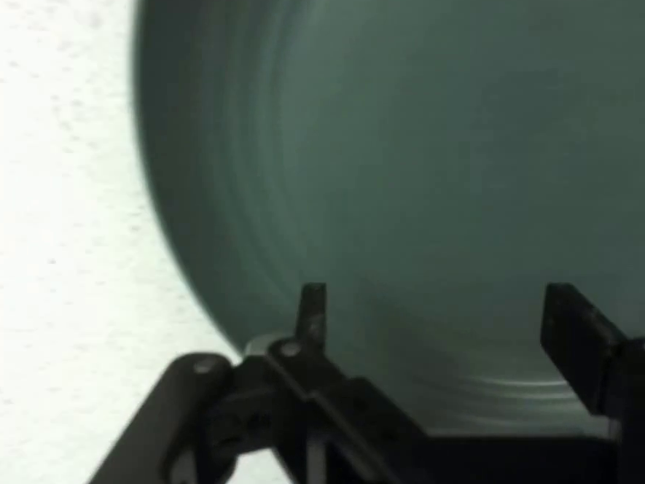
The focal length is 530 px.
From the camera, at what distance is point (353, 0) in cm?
15.8

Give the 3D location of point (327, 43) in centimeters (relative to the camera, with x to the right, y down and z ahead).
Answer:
(0.2, -6.1, 16.4)

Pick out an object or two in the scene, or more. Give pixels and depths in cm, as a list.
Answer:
- gray-green dish (447, 159): 17.8 cm

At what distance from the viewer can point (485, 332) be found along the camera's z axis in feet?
0.682

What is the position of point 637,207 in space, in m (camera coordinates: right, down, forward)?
(0.107, -0.012, 0.179)

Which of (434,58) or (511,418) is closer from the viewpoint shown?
(434,58)

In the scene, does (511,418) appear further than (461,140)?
Yes

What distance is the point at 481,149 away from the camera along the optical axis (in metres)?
0.175

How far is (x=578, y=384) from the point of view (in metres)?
0.140

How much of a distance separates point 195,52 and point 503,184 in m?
0.107

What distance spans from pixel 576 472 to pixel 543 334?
8.3cm

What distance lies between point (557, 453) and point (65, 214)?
18.2 cm

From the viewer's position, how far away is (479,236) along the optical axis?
0.189 meters

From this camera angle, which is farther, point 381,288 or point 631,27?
point 381,288

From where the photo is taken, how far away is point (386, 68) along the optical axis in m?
0.166

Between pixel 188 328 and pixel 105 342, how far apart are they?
0.128ft

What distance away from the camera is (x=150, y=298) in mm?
219

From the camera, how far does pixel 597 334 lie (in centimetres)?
12.9
